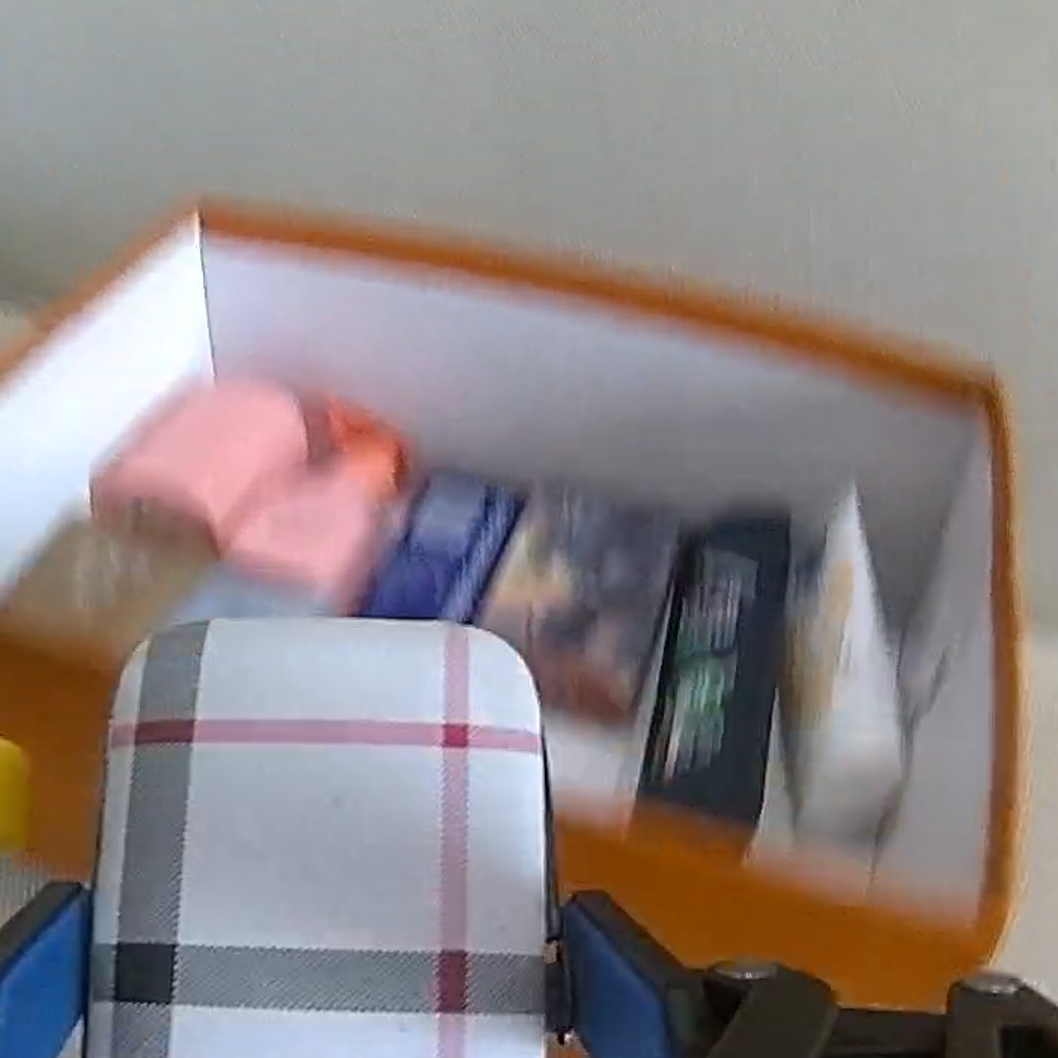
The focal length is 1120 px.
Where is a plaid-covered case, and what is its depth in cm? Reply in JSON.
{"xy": [319, 923], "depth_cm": 12.8}
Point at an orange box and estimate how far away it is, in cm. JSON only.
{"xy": [512, 366], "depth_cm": 45.6}
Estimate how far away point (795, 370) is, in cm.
41.1
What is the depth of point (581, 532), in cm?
46.1
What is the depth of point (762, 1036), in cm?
8.4
